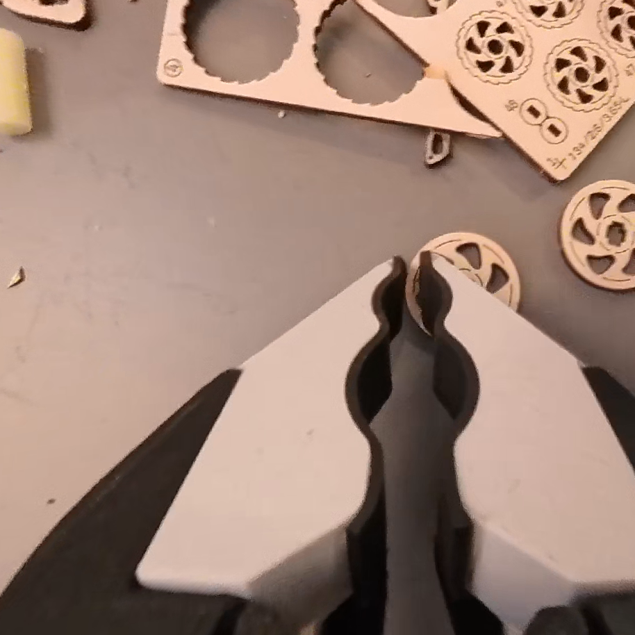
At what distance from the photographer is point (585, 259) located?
146 mm

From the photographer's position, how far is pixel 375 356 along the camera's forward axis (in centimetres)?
10.0

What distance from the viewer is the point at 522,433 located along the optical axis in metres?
0.08

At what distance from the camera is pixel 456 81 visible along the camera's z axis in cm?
15.2

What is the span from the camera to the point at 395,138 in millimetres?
159

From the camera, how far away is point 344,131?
16.0 cm

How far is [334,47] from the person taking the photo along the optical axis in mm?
163

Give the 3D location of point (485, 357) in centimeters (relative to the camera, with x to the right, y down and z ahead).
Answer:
(3.0, 0.7, 9.4)

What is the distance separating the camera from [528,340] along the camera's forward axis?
0.10m

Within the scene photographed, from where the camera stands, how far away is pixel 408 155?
0.16 meters

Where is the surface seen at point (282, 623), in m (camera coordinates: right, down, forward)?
(-0.003, 0.032, 0.060)

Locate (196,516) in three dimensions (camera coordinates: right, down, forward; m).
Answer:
(-0.014, 0.025, 0.074)
